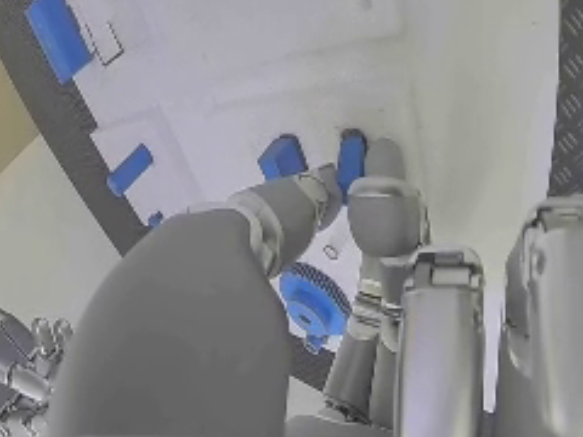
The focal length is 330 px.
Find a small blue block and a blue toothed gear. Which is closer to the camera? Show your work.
Small blue block: pixel (280, 156), depth ≈ 14.7 cm
Blue toothed gear: pixel (309, 294), depth ≈ 22.7 cm
Comparison: 14.7 < 22.7
Closer: small blue block
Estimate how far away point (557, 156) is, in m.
0.10
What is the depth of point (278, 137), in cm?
16.0
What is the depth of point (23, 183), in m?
1.19
